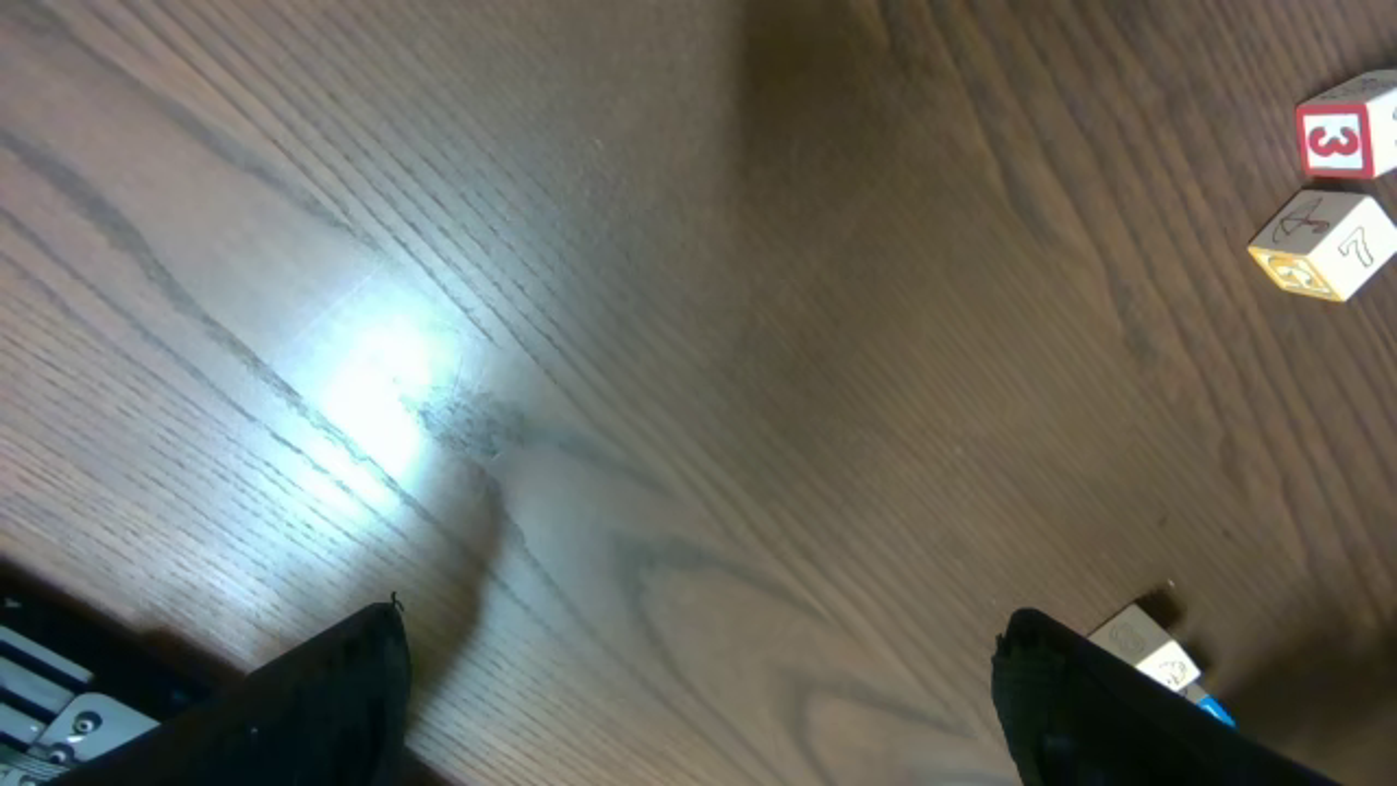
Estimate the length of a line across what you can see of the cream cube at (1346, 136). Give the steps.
Real size ~ 3.4 cm
Opposite edges: (1346, 84), (1346, 175)
Size in the image = 175 - 84 = 91 px
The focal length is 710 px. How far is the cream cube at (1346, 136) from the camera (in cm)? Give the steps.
Distance from the camera = focal length * real size / size in the image = 710 * 3.4 / 91 = 26.5 cm
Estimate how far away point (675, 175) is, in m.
0.262
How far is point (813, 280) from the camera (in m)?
0.281
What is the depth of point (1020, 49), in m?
0.261
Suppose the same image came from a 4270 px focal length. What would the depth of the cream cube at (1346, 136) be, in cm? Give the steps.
Distance from the camera = focal length * real size / size in the image = 4270 * 3.4 / 91 = 159.5 cm
